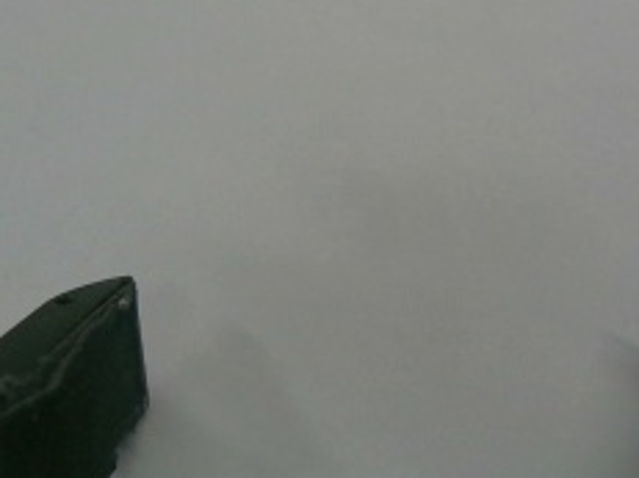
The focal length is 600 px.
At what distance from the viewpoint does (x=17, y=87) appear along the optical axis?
156 millimetres

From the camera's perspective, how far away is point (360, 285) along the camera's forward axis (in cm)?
11.0

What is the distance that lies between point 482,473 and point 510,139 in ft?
0.24

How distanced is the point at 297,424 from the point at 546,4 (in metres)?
0.14

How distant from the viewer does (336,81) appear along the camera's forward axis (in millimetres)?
148

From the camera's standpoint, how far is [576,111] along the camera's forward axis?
0.445 feet

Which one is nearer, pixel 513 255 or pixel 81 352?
pixel 81 352

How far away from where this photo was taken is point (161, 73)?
15.5cm

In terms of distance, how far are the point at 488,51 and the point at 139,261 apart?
0.329ft

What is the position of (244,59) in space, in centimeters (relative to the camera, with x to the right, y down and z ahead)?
(-1.9, -4.6, 15.7)

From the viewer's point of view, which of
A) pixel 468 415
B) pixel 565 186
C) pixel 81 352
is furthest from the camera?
pixel 565 186

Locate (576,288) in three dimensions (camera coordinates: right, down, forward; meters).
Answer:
(0.047, 0.009, 0.105)

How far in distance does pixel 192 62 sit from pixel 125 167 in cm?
3.8

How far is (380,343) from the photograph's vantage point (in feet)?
0.34

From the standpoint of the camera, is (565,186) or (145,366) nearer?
(145,366)

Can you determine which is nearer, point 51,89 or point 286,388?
point 286,388

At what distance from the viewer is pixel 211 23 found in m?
0.17

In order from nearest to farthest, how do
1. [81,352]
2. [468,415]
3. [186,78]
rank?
1. [81,352]
2. [468,415]
3. [186,78]

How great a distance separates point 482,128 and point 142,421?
92mm

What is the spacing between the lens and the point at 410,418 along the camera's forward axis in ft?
0.31

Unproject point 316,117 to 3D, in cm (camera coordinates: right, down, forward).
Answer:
(0.0, -2.8, 14.0)

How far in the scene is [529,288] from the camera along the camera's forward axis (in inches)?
4.17

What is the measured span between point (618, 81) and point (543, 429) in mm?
93
